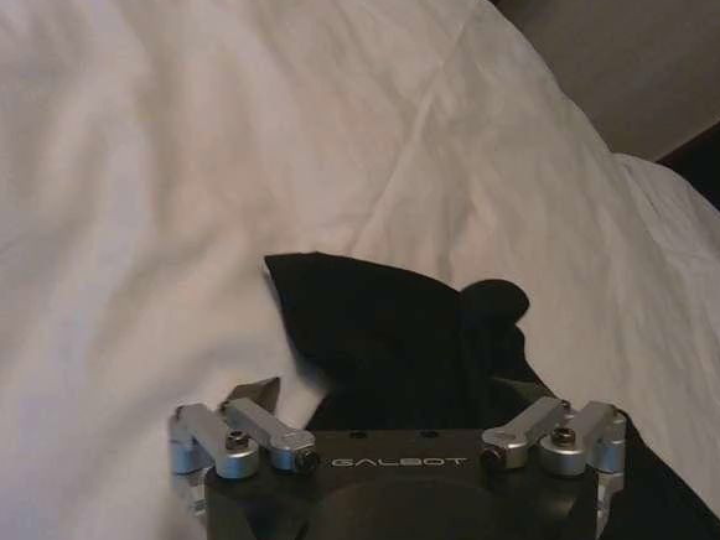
I want to know how far point 708,87 is from point 25,440. I need it in m.
Approximately 3.773 meters.
Where along the depth axis is point 5,169, counting from the camera? I need it in m.
Roughly 0.208 meters from the viewpoint.
How far away from the viewer does point 549,317 sit? I need it in m.
Approximately 0.501 meters.
By what amount is point 236,370 deeper than point 25,440? I need it in m.
0.051 meters behind.
Which has the larger distance to the camera, point 171,503 or point 708,87?
That's point 708,87.
depth of point 311,135
I need it in m.
I'd say 0.367 meters.
